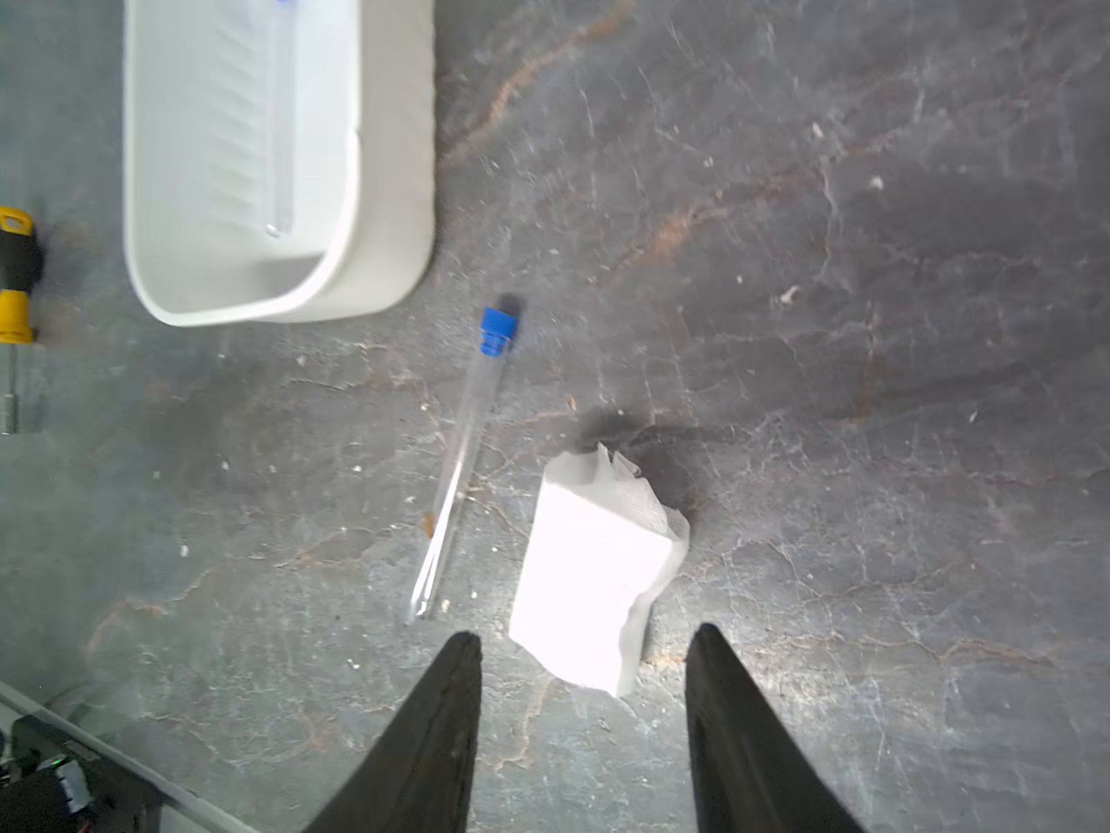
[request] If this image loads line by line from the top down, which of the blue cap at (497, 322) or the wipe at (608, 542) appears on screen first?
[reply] the blue cap
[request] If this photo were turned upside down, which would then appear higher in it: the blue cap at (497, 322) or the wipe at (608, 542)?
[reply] the wipe
